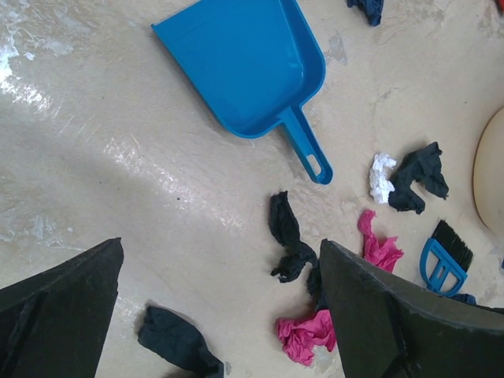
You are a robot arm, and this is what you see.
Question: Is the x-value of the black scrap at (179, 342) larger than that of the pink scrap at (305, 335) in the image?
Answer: no

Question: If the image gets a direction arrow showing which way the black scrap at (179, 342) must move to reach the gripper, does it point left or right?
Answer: right

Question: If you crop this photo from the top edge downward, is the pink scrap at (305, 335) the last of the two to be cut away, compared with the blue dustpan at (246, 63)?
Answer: yes

